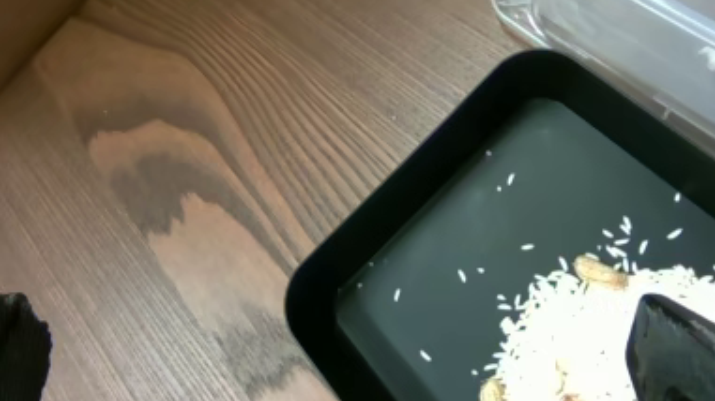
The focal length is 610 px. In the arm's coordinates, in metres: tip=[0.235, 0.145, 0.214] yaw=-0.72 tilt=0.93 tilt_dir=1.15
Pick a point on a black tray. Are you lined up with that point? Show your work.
Black tray: pixel (548, 128)
Spot straight below the gripper: (511, 364)
Gap right in the picture ≈ 0.032 m
Gap up in the picture ≈ 0.114 m
Picture right, in the arm's axes = (cos(yaw), sin(yaw)) = (cos(-0.72), sin(-0.72)) = (0.752, -0.659)
Picture up, in the arm's axes = (-sin(yaw), cos(yaw)) = (0.659, 0.752)
Move = gap right · picture right + gap up · picture up = 0.032 · (0.752, -0.659) + 0.114 · (0.659, 0.752) = (0.099, 0.065) m
Target = tip + move = (0.235, 0.145) + (0.099, 0.065) = (0.334, 0.210) m
Distance to move = √(0.099² + 0.065²) = 0.118 m
Lined up (within 0.02 m)? 0.118 ≥ 0.02, so no
